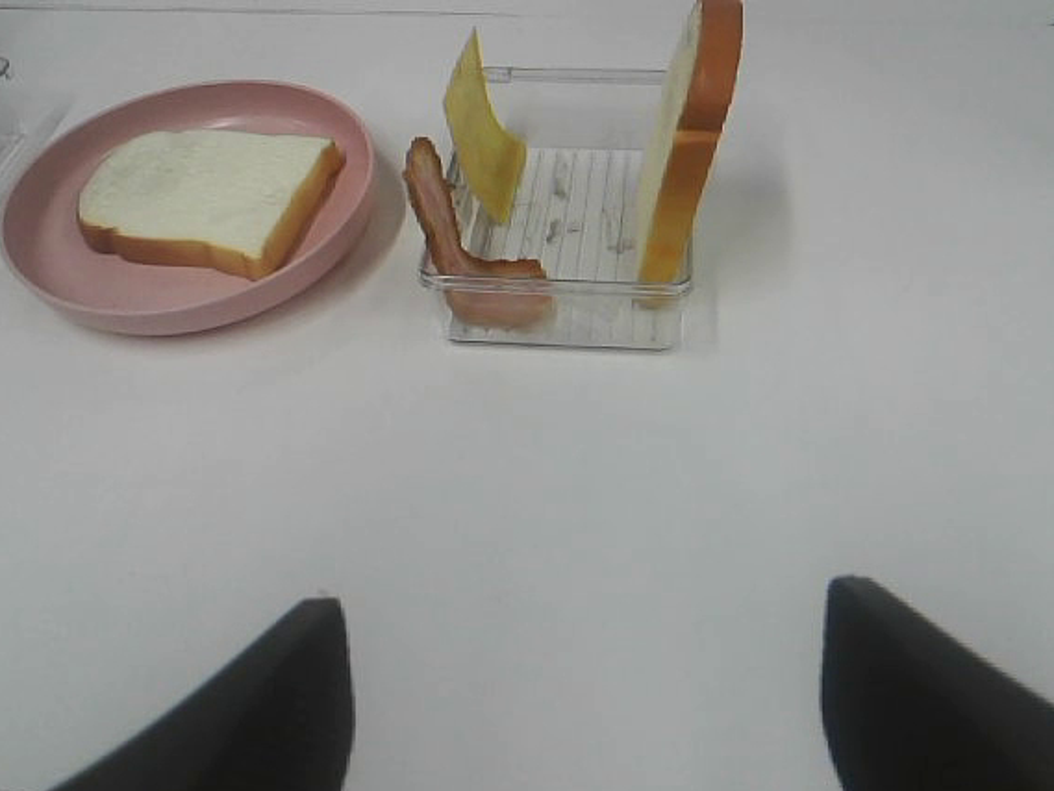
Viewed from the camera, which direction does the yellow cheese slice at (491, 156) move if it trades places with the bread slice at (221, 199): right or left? Left.
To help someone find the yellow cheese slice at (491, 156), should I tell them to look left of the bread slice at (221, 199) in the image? No.
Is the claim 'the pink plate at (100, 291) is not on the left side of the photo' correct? No.
